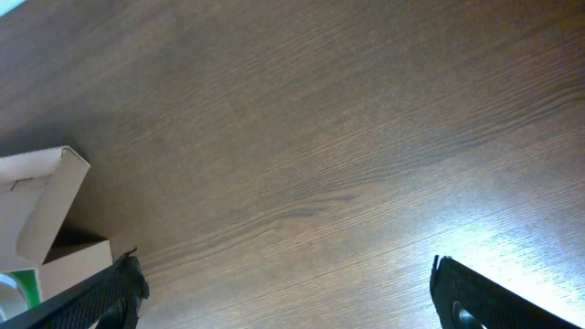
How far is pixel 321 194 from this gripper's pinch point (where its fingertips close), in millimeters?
268

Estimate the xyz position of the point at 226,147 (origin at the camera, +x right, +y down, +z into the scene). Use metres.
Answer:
(-0.080, -0.020, 0.375)

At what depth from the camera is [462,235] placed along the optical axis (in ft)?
1.109

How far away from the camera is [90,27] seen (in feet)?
1.300

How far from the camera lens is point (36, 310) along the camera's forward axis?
0.062m

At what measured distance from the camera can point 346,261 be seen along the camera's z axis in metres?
0.359

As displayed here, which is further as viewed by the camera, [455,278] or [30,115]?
[30,115]

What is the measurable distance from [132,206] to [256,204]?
0.562 ft

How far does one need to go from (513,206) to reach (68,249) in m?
0.539

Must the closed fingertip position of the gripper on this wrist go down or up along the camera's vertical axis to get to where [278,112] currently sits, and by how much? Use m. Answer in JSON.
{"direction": "up", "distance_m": 0.096}

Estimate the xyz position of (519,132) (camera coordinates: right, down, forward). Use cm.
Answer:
(25.4, -3.5, 32.5)

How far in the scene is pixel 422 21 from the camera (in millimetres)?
335

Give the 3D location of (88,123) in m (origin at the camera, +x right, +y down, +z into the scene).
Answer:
(-0.276, -0.054, 0.402)

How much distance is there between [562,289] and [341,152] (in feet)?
0.938

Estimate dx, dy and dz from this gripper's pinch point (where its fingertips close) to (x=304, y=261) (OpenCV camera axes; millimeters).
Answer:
(19, 87, 271)

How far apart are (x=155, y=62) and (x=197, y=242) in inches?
9.48

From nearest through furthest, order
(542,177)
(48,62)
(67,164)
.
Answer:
(542,177) < (67,164) < (48,62)

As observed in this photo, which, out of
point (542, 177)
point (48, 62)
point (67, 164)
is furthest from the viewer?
point (48, 62)

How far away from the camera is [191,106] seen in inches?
14.93

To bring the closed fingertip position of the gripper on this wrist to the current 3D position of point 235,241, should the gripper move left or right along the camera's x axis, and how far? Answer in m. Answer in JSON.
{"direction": "left", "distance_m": 0.069}

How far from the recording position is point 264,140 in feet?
1.204

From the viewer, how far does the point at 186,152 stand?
38.3 cm

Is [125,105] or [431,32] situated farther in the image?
[125,105]

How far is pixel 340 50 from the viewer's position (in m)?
0.349

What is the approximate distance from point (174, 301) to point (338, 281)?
0.221m

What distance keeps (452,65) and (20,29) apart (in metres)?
0.572

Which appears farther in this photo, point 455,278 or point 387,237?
point 387,237
